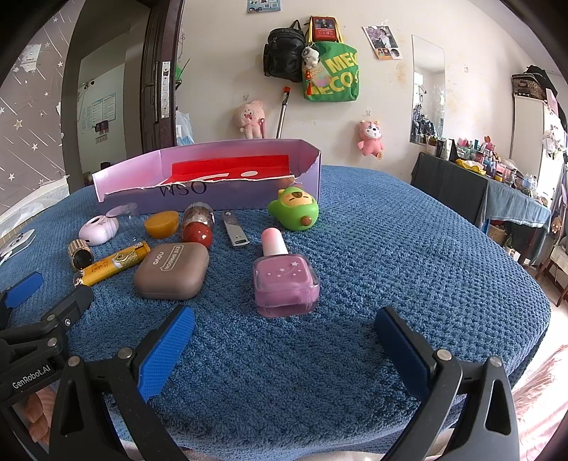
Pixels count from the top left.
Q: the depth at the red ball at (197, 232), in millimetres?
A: The red ball at (197, 232) sits about 159 mm away.
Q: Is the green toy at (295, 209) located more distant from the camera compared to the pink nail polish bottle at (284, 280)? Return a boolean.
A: True
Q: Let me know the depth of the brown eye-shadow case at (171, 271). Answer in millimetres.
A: Around 118 mm.
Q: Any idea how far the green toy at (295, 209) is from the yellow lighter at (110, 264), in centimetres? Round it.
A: The distance is about 17 cm.
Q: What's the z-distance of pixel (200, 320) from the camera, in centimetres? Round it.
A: I'd estimate 11 cm.
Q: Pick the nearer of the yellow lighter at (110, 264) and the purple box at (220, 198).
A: the yellow lighter
